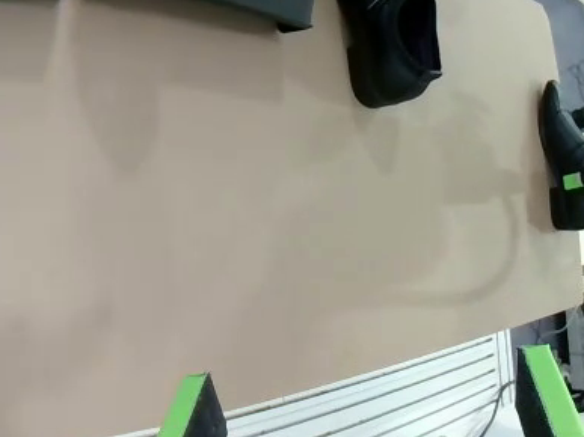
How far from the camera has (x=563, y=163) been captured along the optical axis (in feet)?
2.793

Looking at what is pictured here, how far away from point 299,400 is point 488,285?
31.1 centimetres

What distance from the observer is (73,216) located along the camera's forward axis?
43.0cm

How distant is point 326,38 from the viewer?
0.613 metres

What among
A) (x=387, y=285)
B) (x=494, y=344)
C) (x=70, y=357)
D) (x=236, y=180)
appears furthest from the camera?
(x=494, y=344)

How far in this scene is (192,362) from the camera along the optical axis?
47.7 cm

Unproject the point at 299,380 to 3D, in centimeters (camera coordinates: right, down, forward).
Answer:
(0.5, 16.5, 54.1)

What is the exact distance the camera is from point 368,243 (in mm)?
618

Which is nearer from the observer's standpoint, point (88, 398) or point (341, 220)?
point (88, 398)

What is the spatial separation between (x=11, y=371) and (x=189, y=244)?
194 mm

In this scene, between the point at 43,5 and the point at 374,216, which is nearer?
the point at 43,5

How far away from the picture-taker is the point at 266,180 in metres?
0.545

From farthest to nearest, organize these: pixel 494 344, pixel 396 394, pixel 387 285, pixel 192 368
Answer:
1. pixel 494 344
2. pixel 396 394
3. pixel 387 285
4. pixel 192 368

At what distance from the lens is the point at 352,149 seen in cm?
61.6

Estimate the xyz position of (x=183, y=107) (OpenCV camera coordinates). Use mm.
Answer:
(-103, -103, 499)

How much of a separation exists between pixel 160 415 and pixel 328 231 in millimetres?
258

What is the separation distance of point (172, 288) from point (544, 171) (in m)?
0.687

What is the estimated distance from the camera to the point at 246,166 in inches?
20.98

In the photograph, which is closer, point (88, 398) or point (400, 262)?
point (88, 398)

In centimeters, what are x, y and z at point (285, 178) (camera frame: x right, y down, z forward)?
(-0.7, -4.1, 56.0)

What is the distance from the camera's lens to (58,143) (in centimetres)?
42.7

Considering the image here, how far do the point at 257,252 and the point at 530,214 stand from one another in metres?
0.518

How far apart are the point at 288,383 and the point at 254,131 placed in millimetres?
254
